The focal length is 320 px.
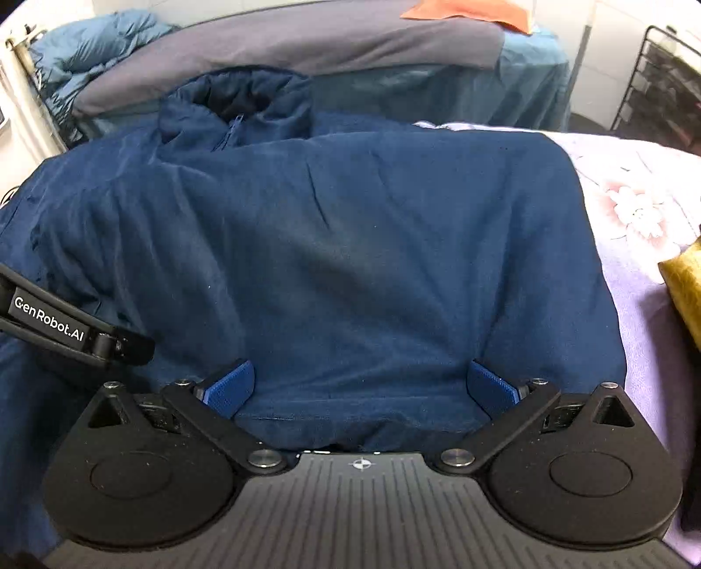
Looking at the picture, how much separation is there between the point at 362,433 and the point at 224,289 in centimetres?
8.8

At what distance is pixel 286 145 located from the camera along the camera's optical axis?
0.524 ft

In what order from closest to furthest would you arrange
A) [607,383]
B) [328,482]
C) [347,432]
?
[328,482] < [607,383] < [347,432]

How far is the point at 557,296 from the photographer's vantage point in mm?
128

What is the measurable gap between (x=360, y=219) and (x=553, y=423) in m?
0.11

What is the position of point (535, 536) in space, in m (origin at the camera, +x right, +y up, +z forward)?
(0.027, -0.038, 0.036)

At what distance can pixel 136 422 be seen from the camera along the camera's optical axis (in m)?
0.06

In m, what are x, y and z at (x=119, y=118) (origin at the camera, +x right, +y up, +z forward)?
(-0.689, 0.497, 0.649)

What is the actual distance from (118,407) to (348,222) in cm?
11.6

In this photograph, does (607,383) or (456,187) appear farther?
(456,187)

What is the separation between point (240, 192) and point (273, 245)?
0.04 m

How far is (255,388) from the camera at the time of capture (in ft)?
0.44

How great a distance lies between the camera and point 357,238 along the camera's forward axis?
14.2 cm

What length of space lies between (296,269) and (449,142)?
107 mm

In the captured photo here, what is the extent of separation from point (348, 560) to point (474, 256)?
134 millimetres

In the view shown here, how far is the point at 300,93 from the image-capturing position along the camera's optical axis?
26.1 cm

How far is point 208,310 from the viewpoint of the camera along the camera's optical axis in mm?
140

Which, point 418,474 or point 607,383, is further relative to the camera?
point 607,383

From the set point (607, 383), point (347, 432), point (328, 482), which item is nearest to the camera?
point (328, 482)

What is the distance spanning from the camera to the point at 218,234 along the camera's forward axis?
147 millimetres

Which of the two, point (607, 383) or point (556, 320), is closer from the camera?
point (607, 383)

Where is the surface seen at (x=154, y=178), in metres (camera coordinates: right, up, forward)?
(-0.120, 0.066, 0.154)

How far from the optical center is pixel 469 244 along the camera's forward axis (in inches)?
5.77
